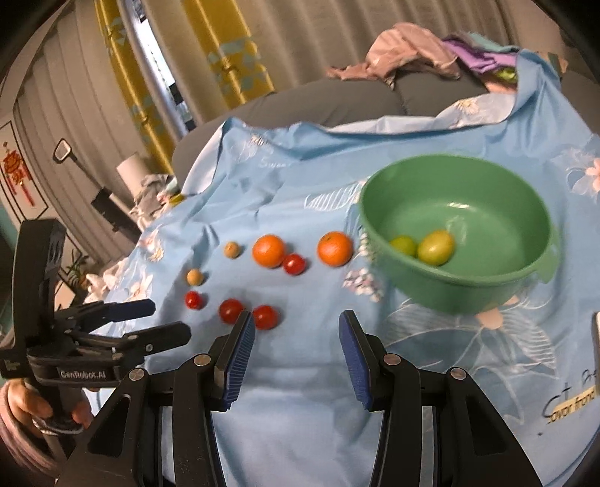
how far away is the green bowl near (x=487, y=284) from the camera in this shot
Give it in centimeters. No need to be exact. 11 cm
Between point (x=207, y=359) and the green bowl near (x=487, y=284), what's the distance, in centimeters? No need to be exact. 16 cm
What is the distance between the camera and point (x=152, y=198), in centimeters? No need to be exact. 72 cm
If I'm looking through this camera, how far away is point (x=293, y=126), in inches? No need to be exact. 20 in
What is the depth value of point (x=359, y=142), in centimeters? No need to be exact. 52 cm
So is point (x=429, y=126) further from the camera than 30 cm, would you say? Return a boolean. true
